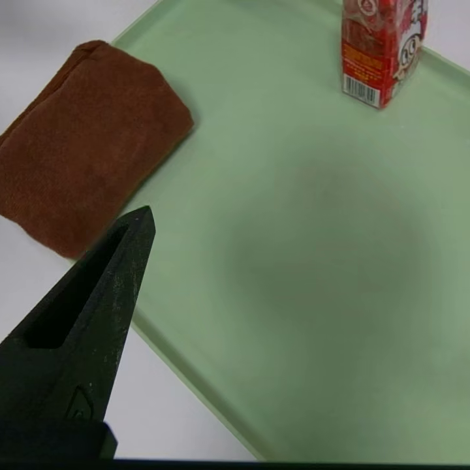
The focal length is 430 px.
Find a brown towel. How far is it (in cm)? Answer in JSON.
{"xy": [57, 173], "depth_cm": 23.9}
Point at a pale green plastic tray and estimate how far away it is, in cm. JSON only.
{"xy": [318, 314], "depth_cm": 25.3}
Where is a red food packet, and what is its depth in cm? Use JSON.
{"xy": [382, 27], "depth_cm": 22.7}
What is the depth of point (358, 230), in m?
0.268
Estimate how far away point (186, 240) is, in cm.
28.0
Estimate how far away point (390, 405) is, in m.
0.232
